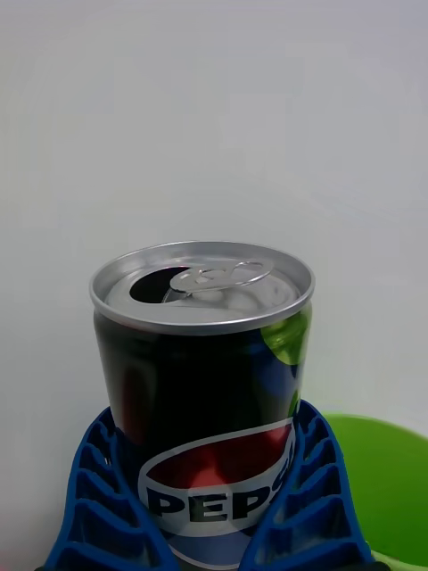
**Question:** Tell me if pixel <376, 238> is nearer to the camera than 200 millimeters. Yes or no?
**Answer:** no

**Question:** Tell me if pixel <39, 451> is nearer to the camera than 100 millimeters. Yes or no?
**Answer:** no

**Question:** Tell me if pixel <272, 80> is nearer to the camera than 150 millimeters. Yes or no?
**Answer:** no

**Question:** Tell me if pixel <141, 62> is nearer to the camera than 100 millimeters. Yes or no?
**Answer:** no

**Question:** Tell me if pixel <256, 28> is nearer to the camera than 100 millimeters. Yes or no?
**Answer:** no

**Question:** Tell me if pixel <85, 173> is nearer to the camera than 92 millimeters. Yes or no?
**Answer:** no

